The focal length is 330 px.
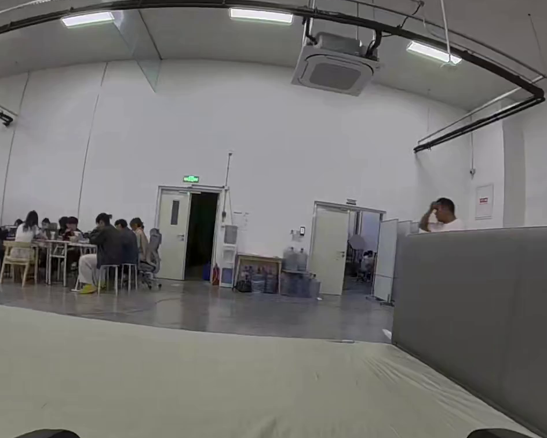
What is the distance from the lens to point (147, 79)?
6.941m

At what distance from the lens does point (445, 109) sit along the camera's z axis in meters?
8.217

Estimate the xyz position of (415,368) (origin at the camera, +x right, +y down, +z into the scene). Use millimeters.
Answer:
(513, 516, 1020)

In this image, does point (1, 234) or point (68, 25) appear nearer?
point (1, 234)

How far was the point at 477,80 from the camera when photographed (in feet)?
21.957

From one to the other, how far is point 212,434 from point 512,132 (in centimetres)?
937.9

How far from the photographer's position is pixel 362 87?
14.647 feet

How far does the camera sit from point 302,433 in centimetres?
56.3

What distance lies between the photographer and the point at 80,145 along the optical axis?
7.096 metres

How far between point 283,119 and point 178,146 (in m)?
2.513

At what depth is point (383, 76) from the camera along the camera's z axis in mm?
7607

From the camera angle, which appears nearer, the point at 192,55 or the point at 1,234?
the point at 1,234

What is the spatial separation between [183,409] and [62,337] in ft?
2.166

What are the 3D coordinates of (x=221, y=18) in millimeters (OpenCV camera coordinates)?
(-1032, -4163, 6061)

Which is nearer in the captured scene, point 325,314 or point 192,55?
point 325,314

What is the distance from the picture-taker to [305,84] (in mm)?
4607

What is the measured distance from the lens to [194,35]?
21.723 feet

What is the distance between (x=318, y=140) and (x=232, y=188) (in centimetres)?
234.6

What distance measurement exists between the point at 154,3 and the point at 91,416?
14.303ft

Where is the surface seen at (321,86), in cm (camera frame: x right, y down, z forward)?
(68.3, -195.4, 460.1)

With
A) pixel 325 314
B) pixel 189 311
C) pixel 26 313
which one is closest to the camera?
pixel 26 313

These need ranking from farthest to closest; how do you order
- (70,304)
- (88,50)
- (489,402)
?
1. (88,50)
2. (70,304)
3. (489,402)

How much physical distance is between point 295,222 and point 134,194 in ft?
12.371
